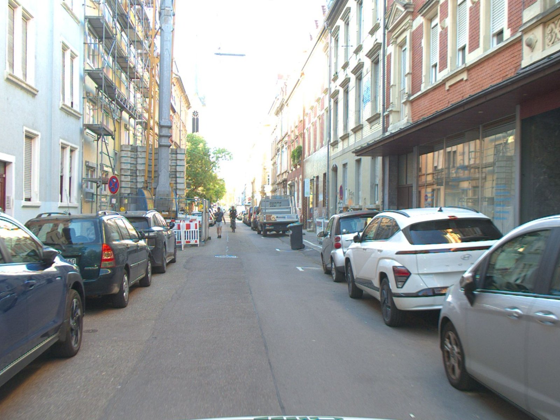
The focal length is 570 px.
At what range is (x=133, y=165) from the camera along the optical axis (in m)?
27.9

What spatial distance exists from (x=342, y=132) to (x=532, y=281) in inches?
1054

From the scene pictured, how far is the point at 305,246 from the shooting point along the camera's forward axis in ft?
79.7

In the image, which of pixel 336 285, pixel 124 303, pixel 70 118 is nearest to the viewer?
pixel 124 303

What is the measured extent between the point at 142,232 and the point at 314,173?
98.0 feet

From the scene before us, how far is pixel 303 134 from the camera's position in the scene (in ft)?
150

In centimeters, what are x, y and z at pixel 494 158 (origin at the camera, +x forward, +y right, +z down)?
(1406, 530, -123)

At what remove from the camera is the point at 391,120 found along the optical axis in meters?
20.8

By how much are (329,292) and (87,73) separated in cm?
1529

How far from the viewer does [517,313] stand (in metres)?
4.06

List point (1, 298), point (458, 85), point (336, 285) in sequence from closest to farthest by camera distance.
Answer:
point (1, 298) → point (336, 285) → point (458, 85)

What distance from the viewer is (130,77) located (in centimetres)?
2750

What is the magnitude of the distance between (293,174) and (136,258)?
43.6 m

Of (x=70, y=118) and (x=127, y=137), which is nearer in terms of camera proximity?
(x=70, y=118)

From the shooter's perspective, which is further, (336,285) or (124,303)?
(336,285)

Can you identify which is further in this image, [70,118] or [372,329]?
[70,118]

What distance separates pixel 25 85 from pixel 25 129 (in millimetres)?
1218

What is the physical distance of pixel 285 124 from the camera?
61.6 meters

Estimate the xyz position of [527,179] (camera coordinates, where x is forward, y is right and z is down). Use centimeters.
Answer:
(1106, 481, -56)

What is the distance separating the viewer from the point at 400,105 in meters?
20.4

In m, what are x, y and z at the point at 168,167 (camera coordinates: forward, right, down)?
(26.23, -5.20, -1.89)

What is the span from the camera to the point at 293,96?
174 feet

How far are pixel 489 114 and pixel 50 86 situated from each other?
13.8 m
